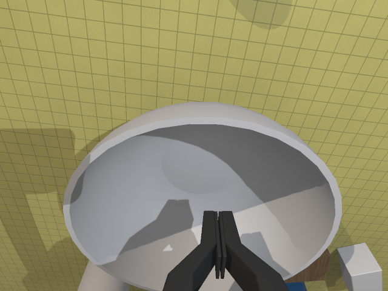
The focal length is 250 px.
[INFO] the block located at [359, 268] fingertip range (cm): 16.2
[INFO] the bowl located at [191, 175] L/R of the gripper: left
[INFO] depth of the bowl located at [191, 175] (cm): 17.8
